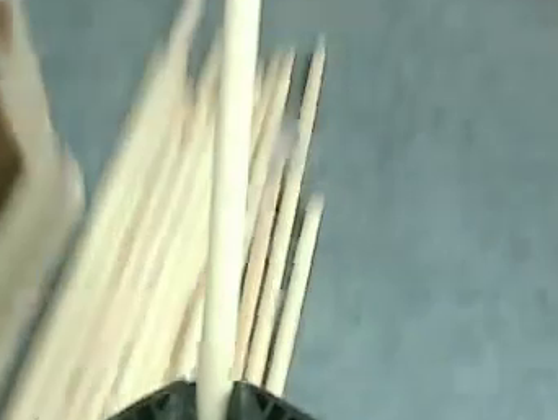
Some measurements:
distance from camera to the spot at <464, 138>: 29.9cm
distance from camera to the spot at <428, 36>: 32.0cm
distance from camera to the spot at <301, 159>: 28.4cm
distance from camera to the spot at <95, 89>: 28.7cm
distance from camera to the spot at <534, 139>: 30.3cm
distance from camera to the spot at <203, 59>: 29.9cm
